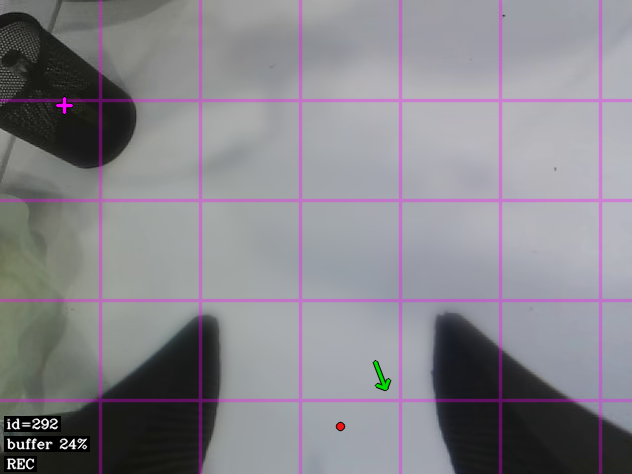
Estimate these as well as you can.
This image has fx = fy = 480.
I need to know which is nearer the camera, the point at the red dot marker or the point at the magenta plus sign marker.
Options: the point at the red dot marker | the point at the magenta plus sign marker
the point at the red dot marker

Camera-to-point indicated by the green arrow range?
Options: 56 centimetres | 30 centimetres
30 centimetres

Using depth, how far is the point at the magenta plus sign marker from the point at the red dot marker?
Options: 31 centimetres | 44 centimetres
31 centimetres

